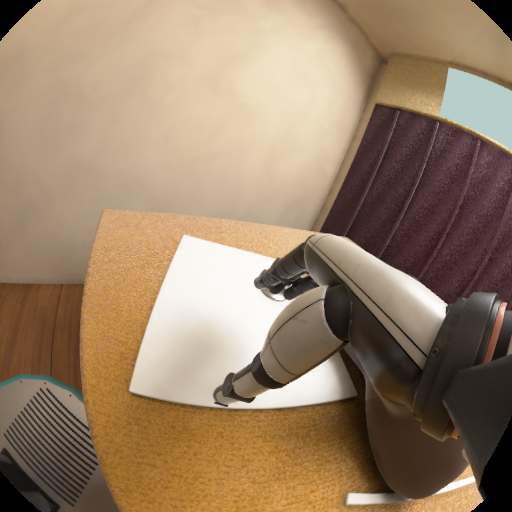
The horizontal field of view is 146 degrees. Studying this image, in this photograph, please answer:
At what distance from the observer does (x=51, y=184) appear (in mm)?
609

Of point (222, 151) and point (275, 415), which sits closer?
point (275, 415)

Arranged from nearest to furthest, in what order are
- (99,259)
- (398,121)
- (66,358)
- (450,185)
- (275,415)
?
(275,415)
(99,259)
(66,358)
(450,185)
(398,121)

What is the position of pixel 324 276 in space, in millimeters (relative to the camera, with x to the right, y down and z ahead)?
(43, 13, 120)

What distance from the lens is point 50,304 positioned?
740mm

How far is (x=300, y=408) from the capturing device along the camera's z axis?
23.2 cm

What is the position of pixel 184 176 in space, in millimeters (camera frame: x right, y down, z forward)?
(-409, -455, 1043)

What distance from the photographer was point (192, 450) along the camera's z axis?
140mm

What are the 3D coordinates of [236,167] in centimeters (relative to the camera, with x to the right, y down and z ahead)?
(-12.2, -55.5, 117.8)

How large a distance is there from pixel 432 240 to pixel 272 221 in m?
1.24

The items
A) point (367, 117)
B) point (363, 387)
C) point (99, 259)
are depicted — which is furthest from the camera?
point (367, 117)

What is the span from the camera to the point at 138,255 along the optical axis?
1.303 feet

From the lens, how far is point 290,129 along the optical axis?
1186 mm

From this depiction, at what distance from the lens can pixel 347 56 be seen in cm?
93.5

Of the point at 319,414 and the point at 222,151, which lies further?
the point at 222,151

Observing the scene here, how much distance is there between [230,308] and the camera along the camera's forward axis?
36.6 centimetres

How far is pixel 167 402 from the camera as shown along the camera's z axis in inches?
7.18

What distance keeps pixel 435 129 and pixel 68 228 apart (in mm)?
2467

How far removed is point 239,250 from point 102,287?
38.1 centimetres

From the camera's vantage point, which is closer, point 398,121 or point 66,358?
point 66,358

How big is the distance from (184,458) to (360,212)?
1692 mm

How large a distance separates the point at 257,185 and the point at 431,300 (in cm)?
137.5

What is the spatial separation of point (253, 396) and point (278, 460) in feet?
0.46
